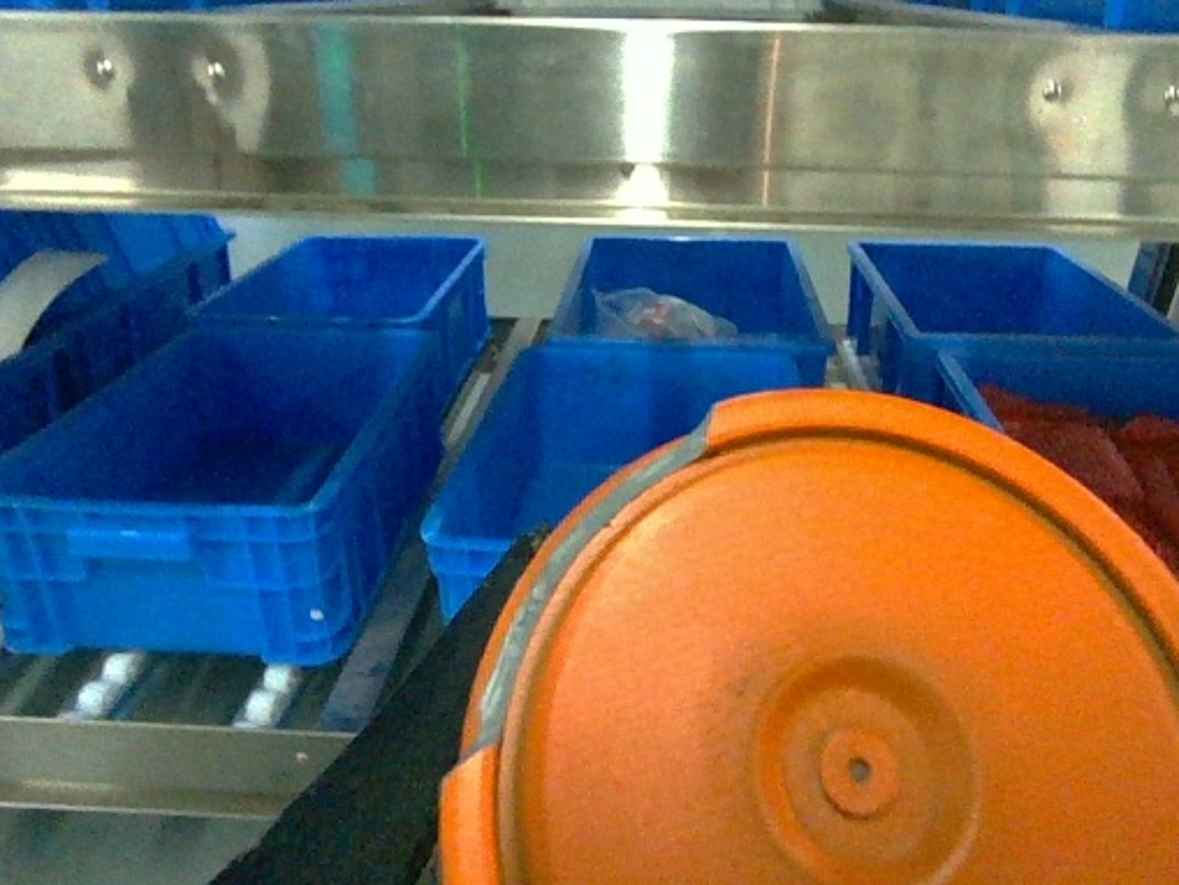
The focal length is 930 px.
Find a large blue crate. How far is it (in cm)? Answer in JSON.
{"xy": [1034, 304], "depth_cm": 153.6}
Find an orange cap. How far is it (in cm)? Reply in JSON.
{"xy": [839, 642], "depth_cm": 7.3}
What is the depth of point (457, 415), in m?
1.285
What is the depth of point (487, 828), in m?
0.065
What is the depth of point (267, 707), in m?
0.786
